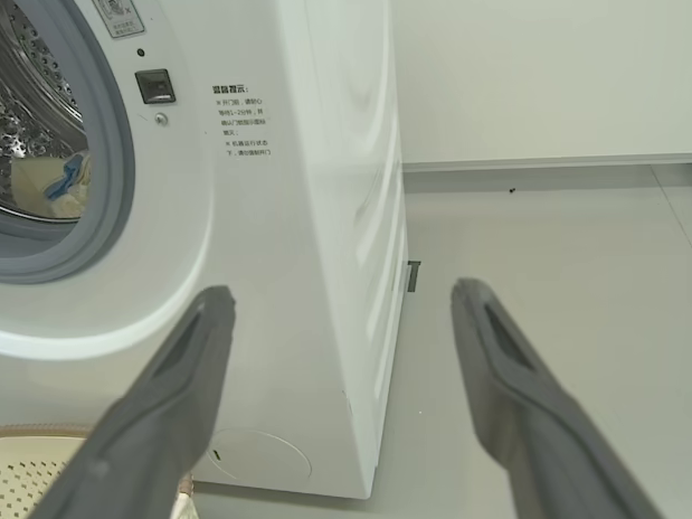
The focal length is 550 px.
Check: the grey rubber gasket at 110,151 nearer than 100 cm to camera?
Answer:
Yes
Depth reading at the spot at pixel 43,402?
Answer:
About 58.2 cm
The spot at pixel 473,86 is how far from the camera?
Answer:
About 92.3 cm
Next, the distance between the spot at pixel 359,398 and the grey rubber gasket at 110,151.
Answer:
About 30.7 cm
